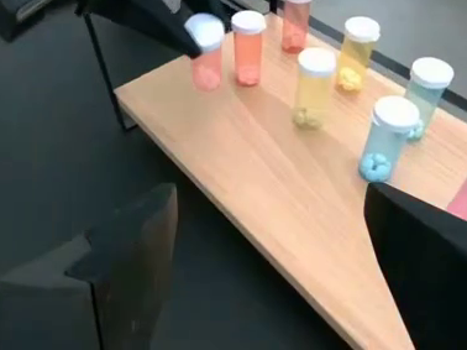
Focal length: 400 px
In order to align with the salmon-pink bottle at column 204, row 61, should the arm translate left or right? left
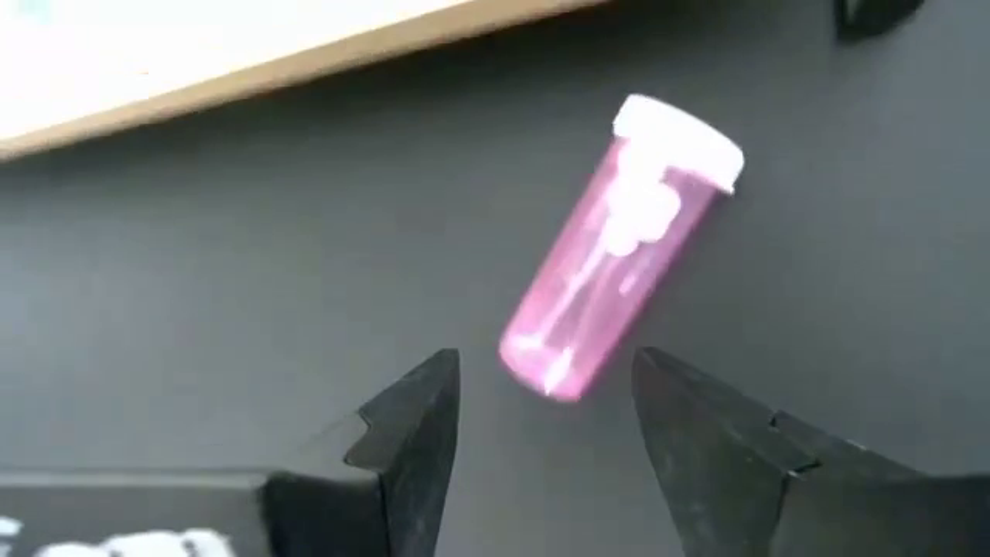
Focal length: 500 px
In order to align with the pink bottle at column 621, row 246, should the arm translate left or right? right
